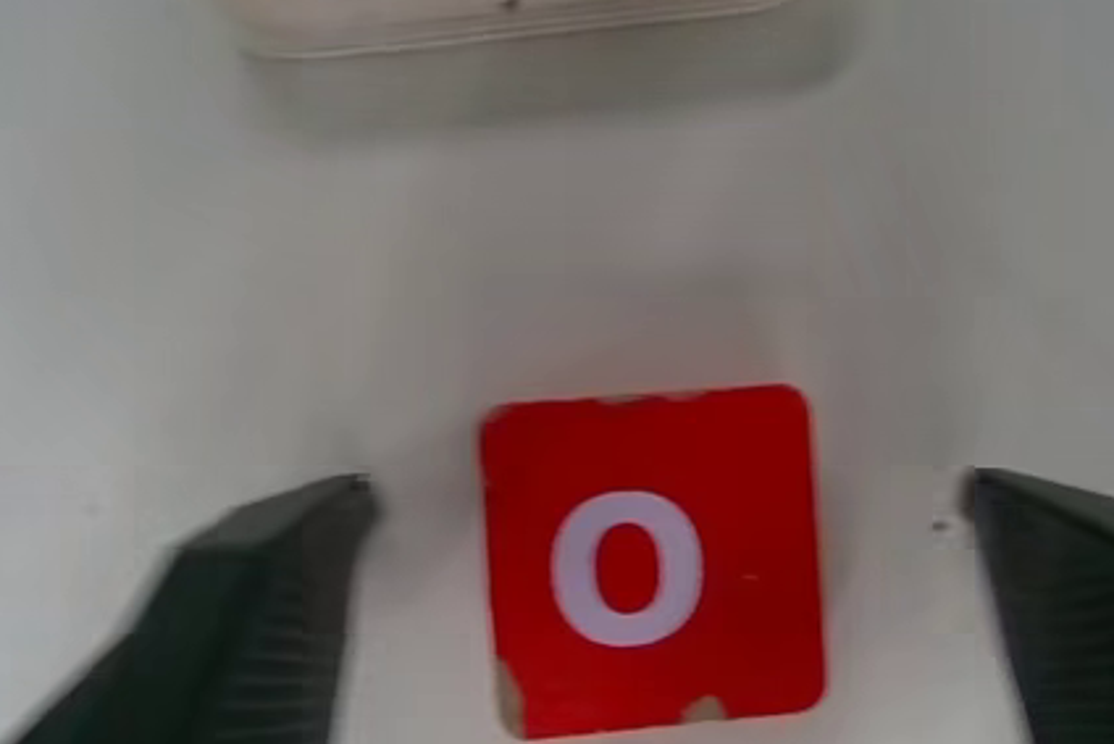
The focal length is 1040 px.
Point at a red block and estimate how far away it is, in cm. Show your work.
Position in the image: (652, 534)
Edges: (490, 573), (818, 550)
Apparent size = sqrt((818 - 490)^2 + (573 - 550)^2) = 329 px
Physical size ≈ 3.1 cm
Distance from the camera = focal length * physical size / apparent size = 1040 * 3.1 / 329 = 9.8 cm
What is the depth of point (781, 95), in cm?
10.8
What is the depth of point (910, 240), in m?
0.111
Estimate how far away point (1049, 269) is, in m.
0.112
